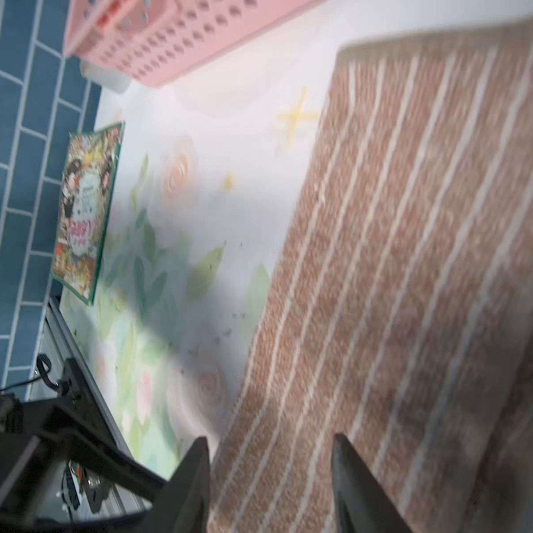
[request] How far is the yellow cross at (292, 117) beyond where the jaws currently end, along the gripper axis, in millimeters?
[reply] 133 millimeters
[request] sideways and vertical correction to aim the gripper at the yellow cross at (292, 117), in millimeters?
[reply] 17 millimeters right, 86 millimeters up
